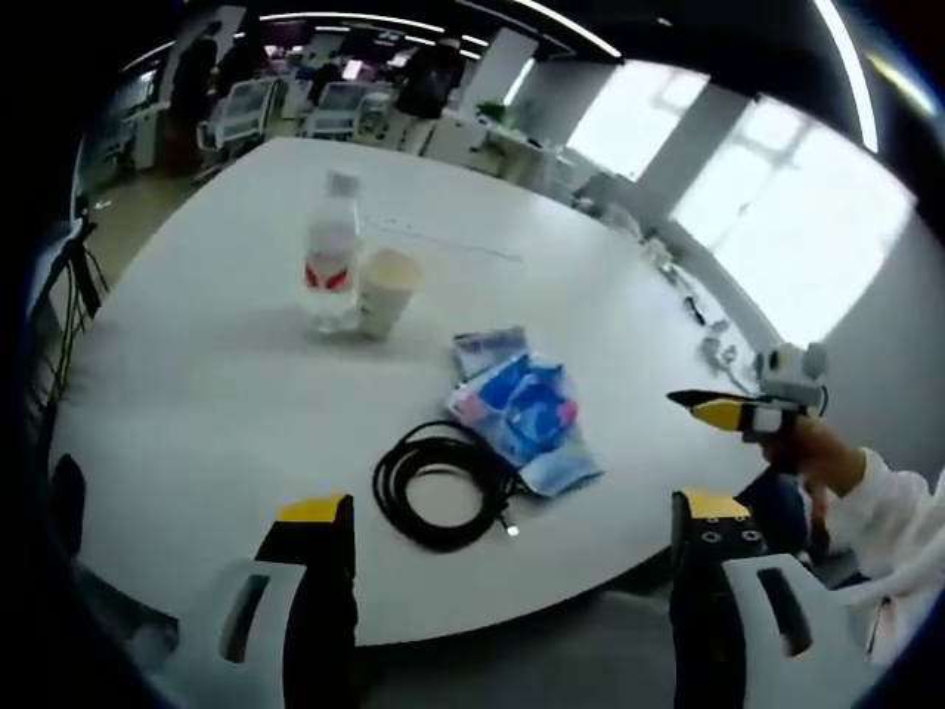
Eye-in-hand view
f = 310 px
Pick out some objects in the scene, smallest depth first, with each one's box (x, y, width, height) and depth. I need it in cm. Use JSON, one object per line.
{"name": "clear plastic bottle", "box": [304, 171, 56, 163], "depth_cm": 22.9}
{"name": "coiled black cable", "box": [374, 421, 146, 131], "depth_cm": 27.8}
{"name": "white paper cup", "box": [357, 248, 65, 92], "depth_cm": 29.8}
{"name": "blue plastic snack bag", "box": [447, 352, 155, 144], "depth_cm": 32.9}
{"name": "green potted plant", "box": [475, 100, 33, 24], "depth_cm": 261.1}

